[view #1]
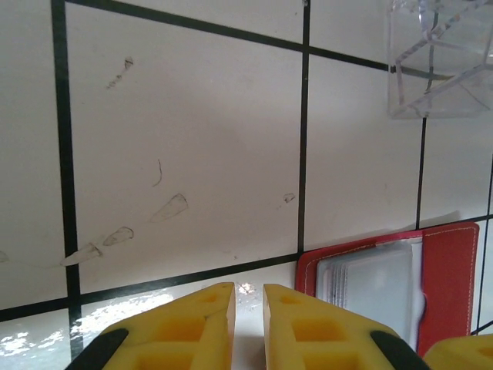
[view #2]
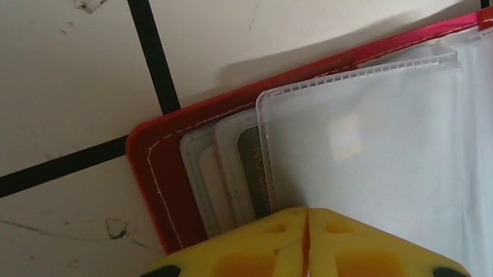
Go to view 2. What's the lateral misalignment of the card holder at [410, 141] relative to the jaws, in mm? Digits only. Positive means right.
+28
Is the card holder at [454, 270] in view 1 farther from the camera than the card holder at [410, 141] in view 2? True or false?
true
